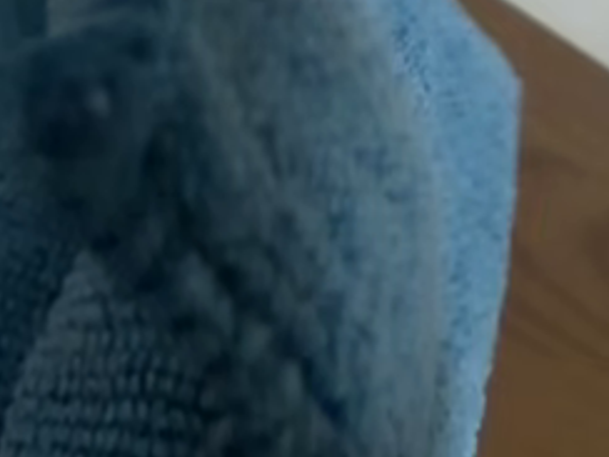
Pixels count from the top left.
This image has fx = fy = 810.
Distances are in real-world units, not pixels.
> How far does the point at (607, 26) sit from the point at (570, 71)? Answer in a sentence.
The actual distance between the point at (570, 71) and the point at (607, 26) is close to 36 mm.
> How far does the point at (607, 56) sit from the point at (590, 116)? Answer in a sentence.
The actual distance between the point at (590, 116) and the point at (607, 56) is close to 49 mm.
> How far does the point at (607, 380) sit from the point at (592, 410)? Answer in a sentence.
The actual distance between the point at (592, 410) and the point at (607, 380) is close to 18 mm.
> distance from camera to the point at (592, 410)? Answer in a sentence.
The depth at the point at (592, 410) is 356 mm.
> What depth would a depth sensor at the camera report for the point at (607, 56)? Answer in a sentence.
The z-distance from the camera to the point at (607, 56) is 431 mm.
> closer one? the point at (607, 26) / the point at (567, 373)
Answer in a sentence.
Of the point at (607, 26) and the point at (567, 373), the shallower in depth is the point at (567, 373).
